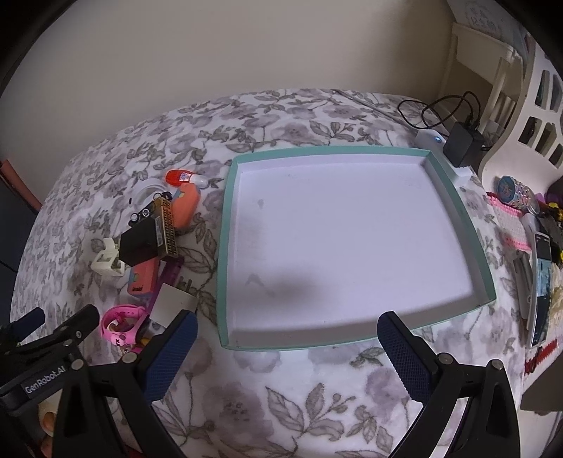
viewer distance to point [309, 159] ... 274mm.
viewer distance to point [400, 364] ... 76mm.
more distant of point [449, 128] / point [191, 250] ... Point [449, 128].
closer: point [226, 426] or point [157, 348] ... Point [157, 348].
